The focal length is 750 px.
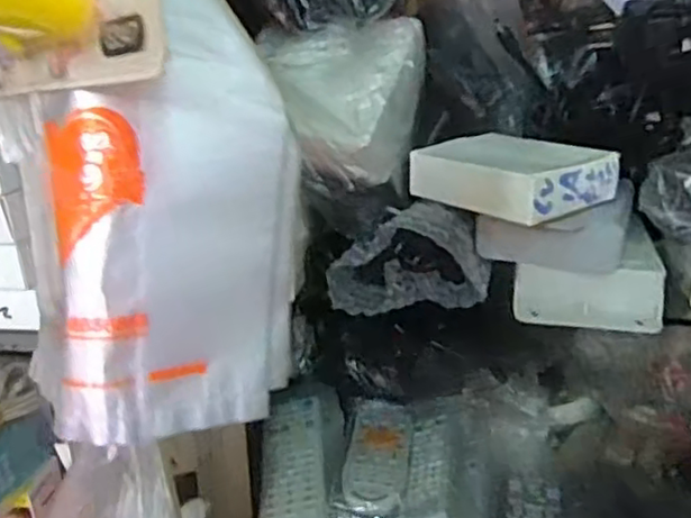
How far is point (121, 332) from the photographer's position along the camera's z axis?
24.3 centimetres

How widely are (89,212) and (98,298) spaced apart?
28 millimetres

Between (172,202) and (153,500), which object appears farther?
(153,500)

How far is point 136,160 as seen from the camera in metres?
0.236

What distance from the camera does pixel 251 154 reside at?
0.259m

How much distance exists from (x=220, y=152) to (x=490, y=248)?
0.261 m

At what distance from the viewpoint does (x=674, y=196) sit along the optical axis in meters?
0.479

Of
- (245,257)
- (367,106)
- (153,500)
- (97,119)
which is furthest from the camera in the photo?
(367,106)

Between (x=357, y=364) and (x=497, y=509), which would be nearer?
(x=497, y=509)

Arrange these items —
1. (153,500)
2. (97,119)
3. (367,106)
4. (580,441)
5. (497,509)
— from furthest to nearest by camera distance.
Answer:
(580,441) → (497,509) → (367,106) → (153,500) → (97,119)

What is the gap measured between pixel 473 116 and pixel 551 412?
0.974 feet

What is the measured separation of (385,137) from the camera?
464mm

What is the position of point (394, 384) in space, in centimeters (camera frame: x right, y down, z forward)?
(4.1, 11.1, 66.2)

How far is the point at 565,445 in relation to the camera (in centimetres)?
66.2

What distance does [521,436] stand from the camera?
68.1 centimetres

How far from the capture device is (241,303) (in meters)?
0.271

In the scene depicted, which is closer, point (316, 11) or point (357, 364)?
point (316, 11)

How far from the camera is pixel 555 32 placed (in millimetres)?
559

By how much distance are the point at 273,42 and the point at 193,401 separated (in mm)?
307

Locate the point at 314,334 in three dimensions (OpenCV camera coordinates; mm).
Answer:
(-32, 71, 705)

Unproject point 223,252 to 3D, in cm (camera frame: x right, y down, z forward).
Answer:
(-4.4, -0.2, 26.3)

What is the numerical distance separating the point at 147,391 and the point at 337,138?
0.243 m

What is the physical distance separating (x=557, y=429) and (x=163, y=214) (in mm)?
530
